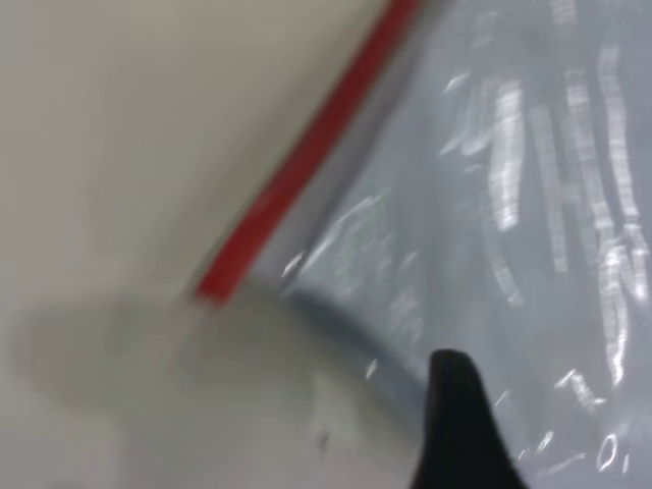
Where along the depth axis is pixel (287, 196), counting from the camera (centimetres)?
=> It's about 22.0cm away.
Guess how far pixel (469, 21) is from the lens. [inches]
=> 10.1in, roughly.
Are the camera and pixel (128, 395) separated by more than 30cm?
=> no
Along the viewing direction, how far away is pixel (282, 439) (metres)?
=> Its depth is about 0.203m.
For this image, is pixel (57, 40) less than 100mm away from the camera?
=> no
